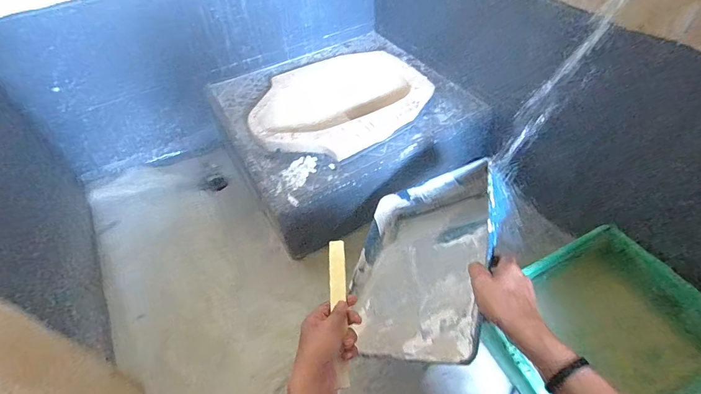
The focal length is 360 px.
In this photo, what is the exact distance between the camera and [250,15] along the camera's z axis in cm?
106.2

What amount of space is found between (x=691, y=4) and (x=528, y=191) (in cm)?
47.4

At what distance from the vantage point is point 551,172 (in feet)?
2.861

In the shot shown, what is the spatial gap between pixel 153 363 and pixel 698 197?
1.104 m

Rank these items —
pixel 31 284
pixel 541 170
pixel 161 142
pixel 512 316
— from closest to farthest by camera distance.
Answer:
pixel 512 316, pixel 31 284, pixel 541 170, pixel 161 142

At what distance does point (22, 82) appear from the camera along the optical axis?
2.943 feet

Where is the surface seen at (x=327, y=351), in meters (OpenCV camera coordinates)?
(-0.027, 0.187, 0.434)

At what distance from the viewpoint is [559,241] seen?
2.986 feet

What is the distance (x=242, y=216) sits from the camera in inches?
41.01

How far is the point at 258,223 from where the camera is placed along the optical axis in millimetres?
1019

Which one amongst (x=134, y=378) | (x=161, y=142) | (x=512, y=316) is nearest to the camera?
(x=512, y=316)

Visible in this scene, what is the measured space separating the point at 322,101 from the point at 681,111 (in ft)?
2.597

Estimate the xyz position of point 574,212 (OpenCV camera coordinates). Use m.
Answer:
(0.536, 0.038, 0.861)

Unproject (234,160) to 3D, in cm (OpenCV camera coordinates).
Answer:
(-38.5, -12.2, 118.8)

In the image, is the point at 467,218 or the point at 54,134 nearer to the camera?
the point at 467,218

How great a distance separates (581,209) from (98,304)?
1.131 m

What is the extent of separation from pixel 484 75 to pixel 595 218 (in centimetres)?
44.1

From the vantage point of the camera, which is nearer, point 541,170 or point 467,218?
point 467,218

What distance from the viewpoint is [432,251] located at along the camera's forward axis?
2.233 ft

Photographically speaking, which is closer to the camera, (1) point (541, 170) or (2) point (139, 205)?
(1) point (541, 170)

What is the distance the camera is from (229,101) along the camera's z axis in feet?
3.512

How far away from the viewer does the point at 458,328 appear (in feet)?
1.656

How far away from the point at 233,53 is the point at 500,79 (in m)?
0.774
